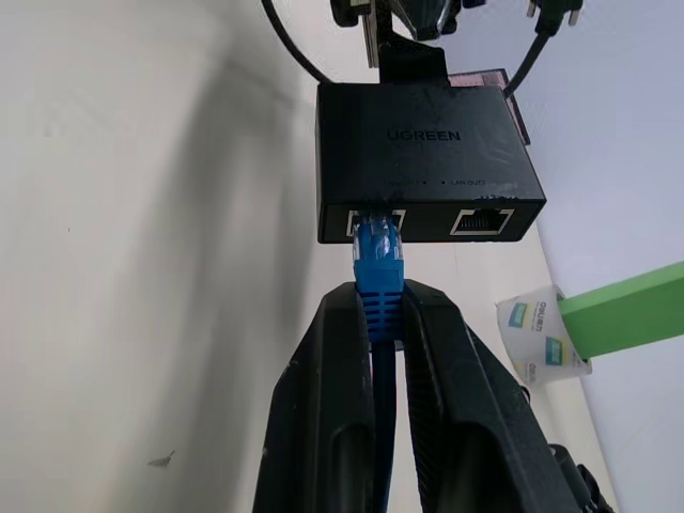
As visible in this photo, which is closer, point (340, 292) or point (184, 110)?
point (340, 292)

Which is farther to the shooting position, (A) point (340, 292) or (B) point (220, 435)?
(B) point (220, 435)

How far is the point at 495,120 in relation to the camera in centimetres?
12.8

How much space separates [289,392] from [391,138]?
0.08 m

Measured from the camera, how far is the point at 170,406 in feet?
0.40

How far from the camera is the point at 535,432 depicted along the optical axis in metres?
0.06

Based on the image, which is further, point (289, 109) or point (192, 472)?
point (289, 109)

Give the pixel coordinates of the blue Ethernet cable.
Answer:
[379, 264]

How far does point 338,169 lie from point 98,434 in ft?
0.30

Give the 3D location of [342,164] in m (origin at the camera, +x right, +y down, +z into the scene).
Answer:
(0.002, -0.024, 0.111)

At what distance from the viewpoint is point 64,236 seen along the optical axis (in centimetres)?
11.8

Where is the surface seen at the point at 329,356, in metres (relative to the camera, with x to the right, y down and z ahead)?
(-0.001, 0.016, 0.067)

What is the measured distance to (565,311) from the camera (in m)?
0.41

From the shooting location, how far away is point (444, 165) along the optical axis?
0.12 meters

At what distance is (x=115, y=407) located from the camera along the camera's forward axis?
11.1 centimetres

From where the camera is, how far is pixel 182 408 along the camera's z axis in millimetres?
125

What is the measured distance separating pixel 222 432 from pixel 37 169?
0.313 feet

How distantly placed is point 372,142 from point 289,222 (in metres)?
0.09
